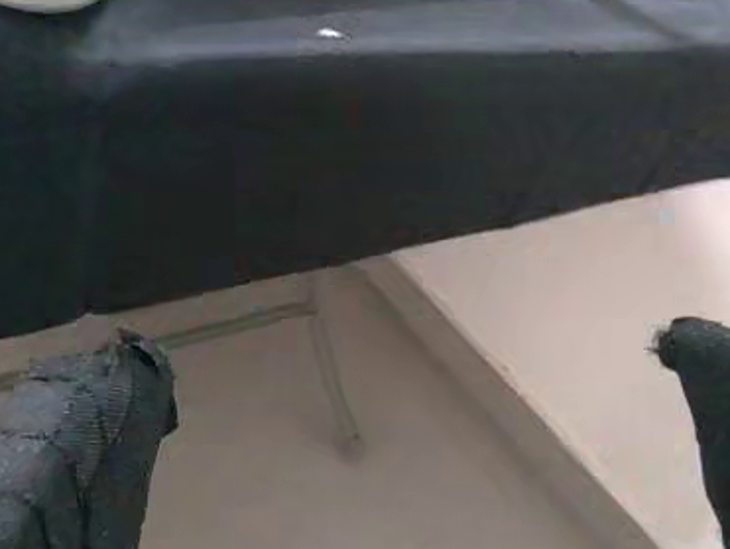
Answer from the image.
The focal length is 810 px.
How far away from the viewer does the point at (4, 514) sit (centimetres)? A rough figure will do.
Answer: 6
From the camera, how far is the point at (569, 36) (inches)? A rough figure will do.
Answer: 15
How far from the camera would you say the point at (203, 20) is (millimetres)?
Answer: 260
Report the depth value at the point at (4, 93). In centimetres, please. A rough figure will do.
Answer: 21
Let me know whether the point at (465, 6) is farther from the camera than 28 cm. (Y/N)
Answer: Y
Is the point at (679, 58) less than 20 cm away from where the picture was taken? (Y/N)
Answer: N
